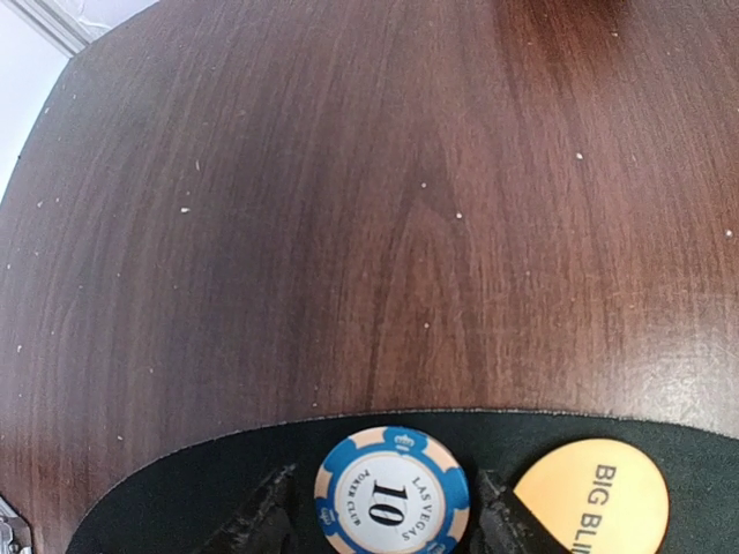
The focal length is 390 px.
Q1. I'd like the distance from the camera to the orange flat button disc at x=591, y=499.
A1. 8.3 cm.

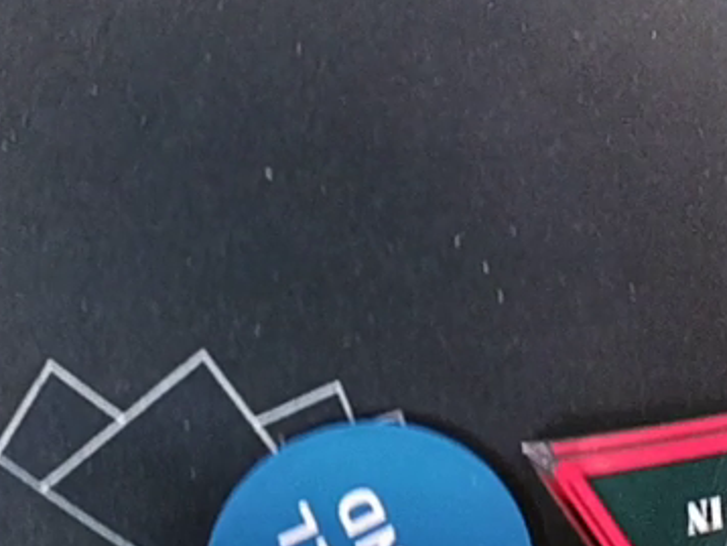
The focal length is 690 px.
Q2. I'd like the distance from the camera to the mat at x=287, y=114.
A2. 11.5 cm.

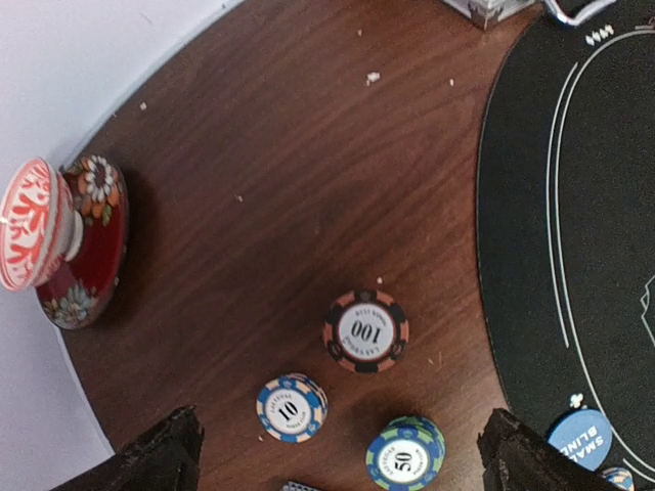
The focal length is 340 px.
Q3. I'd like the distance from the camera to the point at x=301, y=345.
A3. 20.5 cm.

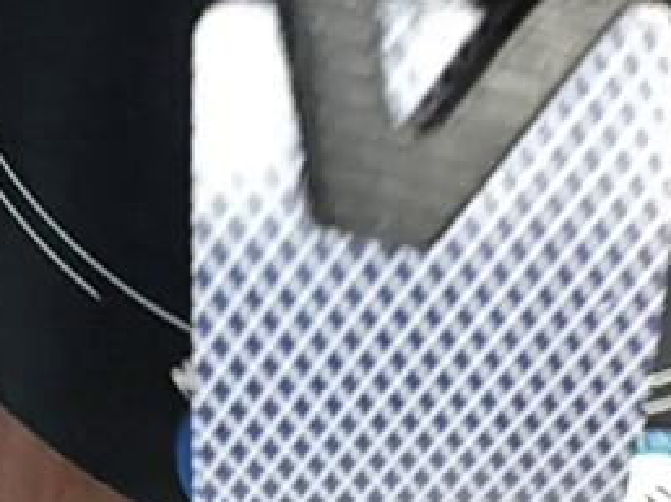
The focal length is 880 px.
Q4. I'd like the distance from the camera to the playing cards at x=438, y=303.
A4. 11.2 cm.

